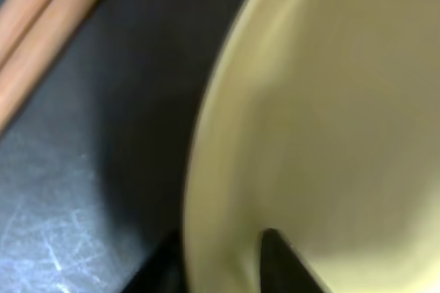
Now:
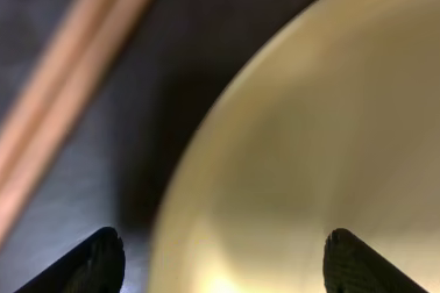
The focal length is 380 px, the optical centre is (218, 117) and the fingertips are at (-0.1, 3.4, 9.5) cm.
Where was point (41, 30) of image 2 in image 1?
out of view
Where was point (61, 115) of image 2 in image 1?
[6, 93]
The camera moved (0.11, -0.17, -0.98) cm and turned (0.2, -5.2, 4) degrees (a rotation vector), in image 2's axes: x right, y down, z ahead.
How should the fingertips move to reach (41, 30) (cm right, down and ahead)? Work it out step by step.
In image 1: out of view, so can't triangulate
Estimated depth ≈ 9.6 cm
Right of the camera = (x − centre x) × depth / focal length = (41 − 218) × 9.6 / 380 = -4.5 cm
Down from the camera = (y − centre y) × depth / focal length = (30 − 117) × 9.6 / 380 = -2.2 cm
Offset = (right, down, depth) − fingertips = (-4.5, -2.2, 9.6) − (-0.1, 3.4, 9.5) = (-4.4, -5.6, 0.1) cm
Would the fingertips close on that exact spot? no
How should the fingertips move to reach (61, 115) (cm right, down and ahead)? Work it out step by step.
In image 1: (6, 93)
Lens distortion: small
Corrected for the turn = (6, 93) rotated by (-0.2, 5.2, -4) degrees = (48, 108)
Disparity in x = 48 − 61 = -13 px
Pixels from centre = 48 − 218 = -170 px
Depth = (focal length × move right − pixels from centre × move ahead) / disparity = (380 × 0.11 − (-170) × (-0.98)) / (-13) = (41.8 − 166.6) / (-13) = -124.8 / (-13) = 9.6 cm
Right of the camera = (x − centre x) × depth / focal length = (61 − 218) × 9.6 / 380 = -4.0 cm
Down from the camera = (y − centre y) × depth / focal length = (115 − 117) × 9.6 / 380 = -0.1 cm
Offset = (right, down, depth) − fingertips = (-4.0, -0.1, 9.6) − (-0.1, 3.4, 9.5) = (-3.9, -3.5, 0.1) cm
Would the fingertips close on that exact spot? no
